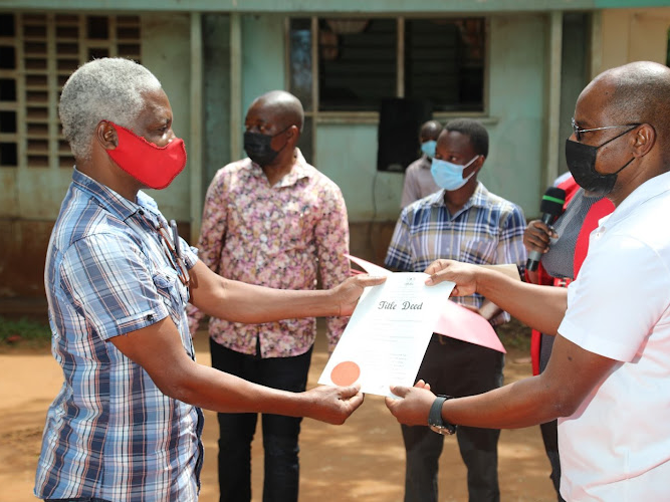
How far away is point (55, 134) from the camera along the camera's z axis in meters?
9.86

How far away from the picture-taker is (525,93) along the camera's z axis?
32.3ft

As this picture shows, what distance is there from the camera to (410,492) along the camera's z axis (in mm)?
3900

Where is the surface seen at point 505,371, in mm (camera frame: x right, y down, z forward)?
(1608, 1140, 7262)

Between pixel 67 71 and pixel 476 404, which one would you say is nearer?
pixel 476 404

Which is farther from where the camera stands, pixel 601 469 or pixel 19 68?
pixel 19 68

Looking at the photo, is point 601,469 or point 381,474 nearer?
point 601,469

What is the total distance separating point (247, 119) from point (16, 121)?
6.76m

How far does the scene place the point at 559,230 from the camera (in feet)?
11.2

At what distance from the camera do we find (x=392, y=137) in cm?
953

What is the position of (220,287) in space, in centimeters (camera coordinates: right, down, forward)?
(-45, 14, 303)

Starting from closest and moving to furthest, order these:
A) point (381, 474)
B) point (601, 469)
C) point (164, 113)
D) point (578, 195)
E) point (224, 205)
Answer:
1. point (601, 469)
2. point (164, 113)
3. point (578, 195)
4. point (224, 205)
5. point (381, 474)

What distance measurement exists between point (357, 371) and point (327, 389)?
0.15 m

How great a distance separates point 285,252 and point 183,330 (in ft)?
5.32

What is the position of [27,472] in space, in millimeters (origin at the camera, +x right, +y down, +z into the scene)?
(-1936, 1395, 4881)

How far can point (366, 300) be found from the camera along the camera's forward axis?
10.1ft

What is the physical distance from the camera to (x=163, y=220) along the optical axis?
8.23 ft

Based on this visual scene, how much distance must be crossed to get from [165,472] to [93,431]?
24cm

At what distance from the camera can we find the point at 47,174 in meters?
9.84

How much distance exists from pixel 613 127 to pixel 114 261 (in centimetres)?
140

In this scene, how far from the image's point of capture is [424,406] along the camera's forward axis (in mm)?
2502

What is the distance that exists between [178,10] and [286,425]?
21.8 ft

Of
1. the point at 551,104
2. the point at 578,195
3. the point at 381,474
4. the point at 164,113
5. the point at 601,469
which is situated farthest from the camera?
the point at 551,104
